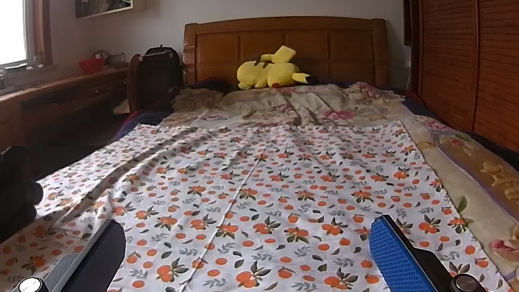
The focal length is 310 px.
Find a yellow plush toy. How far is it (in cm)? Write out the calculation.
Location: (274, 70)
Edges: (237, 75), (293, 64)
Apparent span = √((293 - 237)² + (75 - 64)²) = 57 px
Actual span ≈ 37.6 cm
Depth = focal length × actual span / apparent span = 310 × 37.6 / 57 = 204.5 cm
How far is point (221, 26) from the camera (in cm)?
215.5
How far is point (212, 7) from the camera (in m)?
2.180
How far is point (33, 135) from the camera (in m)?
1.301
